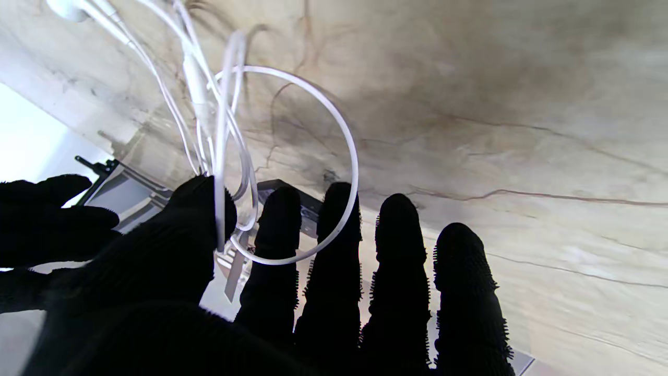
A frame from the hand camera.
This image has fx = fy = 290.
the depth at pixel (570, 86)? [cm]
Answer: 6.5 cm
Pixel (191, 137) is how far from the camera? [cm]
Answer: 24.7 cm
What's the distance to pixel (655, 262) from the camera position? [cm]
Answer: 10.2 cm
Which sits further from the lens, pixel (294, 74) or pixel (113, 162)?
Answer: pixel (113, 162)
